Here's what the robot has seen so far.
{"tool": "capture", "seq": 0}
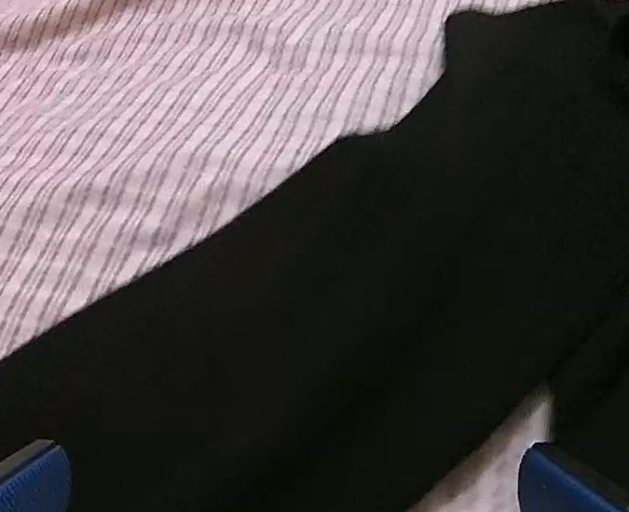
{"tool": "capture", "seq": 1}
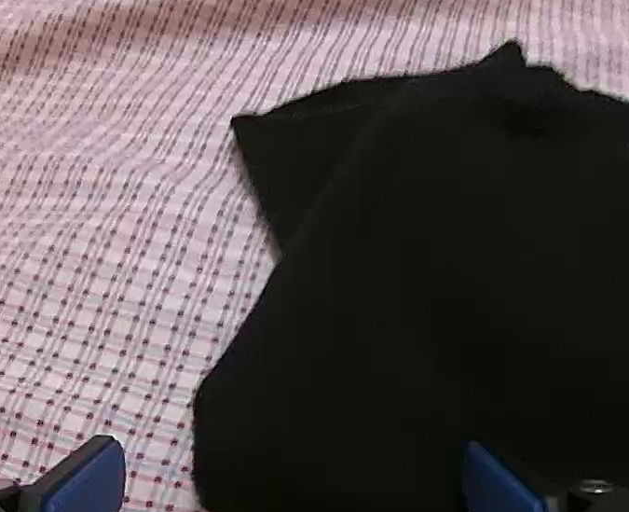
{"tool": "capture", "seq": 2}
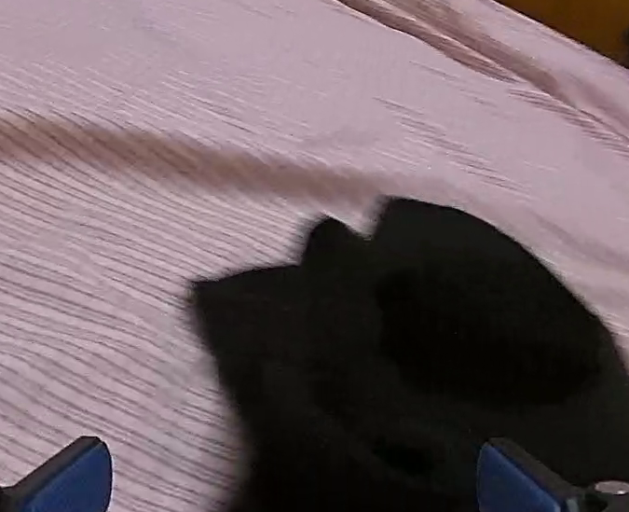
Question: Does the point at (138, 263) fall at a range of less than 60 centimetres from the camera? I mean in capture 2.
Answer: Yes

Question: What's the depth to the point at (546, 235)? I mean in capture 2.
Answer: ~54.6 centimetres

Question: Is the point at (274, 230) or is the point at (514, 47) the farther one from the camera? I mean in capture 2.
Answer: The point at (514, 47)

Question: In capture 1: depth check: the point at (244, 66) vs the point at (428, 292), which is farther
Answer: The point at (244, 66)

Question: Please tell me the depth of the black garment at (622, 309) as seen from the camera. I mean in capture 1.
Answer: ~18.3 centimetres

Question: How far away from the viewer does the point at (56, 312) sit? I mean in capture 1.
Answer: ~22.2 centimetres

